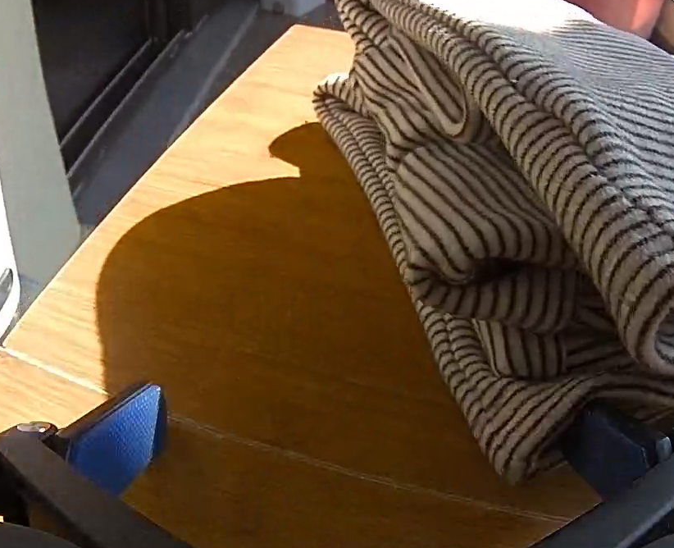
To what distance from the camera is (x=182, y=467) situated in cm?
14.6

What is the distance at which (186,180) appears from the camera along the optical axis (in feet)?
0.73

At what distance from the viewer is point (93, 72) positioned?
4.326ft

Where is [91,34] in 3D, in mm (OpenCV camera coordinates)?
(-677, -642, 1475)

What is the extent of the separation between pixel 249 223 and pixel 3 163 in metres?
0.55

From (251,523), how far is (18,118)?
25.79 inches

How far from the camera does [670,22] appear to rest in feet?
5.54

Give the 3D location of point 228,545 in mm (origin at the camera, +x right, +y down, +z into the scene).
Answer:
(-25, 62, 128)

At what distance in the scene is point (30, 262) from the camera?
0.72 metres

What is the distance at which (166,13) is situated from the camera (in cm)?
137.2

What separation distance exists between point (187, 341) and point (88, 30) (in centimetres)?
162.6

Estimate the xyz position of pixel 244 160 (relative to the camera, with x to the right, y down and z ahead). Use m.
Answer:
(-0.036, -0.044, 0.235)

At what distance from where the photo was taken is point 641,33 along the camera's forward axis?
159.9 centimetres

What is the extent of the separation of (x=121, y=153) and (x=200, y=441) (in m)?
1.06

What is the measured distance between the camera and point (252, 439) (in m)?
0.15

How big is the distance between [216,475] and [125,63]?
1.37 meters

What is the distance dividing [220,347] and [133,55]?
137.2 centimetres

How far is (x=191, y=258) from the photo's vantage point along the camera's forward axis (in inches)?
7.69
